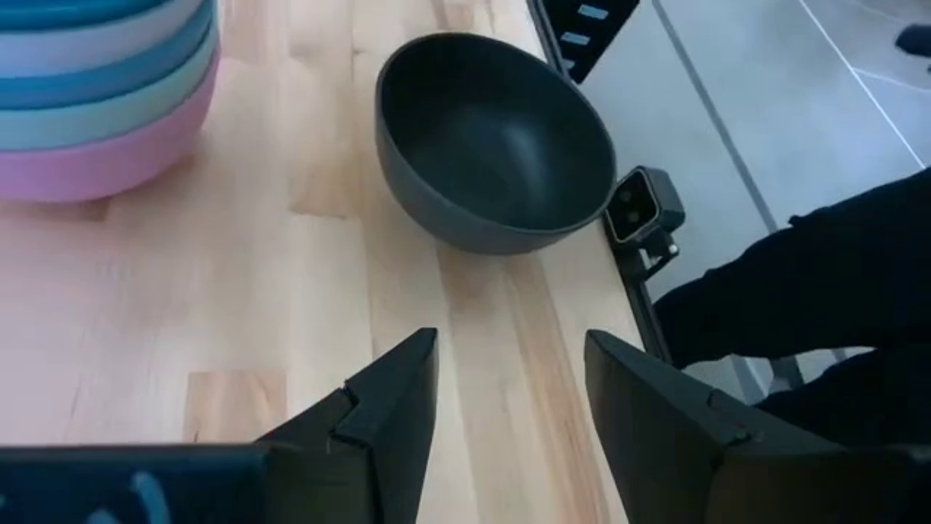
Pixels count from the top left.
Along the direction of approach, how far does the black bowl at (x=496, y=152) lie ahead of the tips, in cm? 23.9 cm.
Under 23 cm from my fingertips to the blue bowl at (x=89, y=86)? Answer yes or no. Yes.
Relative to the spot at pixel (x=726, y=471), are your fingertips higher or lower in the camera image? Higher.
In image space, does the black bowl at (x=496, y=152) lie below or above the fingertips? Above.
